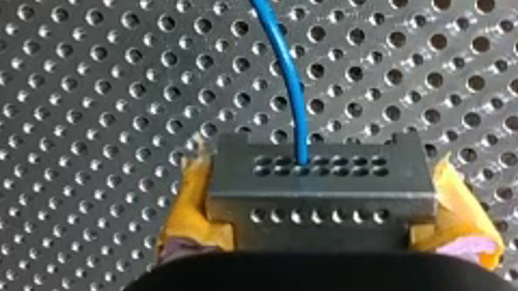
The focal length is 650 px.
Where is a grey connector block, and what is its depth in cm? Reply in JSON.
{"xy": [342, 203], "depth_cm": 12.6}
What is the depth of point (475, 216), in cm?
12.7
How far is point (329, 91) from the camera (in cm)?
33.8
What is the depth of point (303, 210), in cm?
12.7
